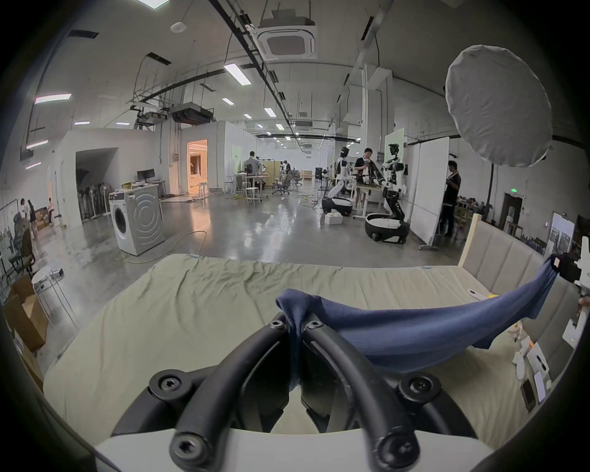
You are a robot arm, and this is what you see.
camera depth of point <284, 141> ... 6.44 meters.
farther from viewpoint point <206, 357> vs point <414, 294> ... Point <414, 294>.
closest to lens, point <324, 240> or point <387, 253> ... Point <387, 253>.
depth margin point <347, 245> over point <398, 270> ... 1.52 meters.
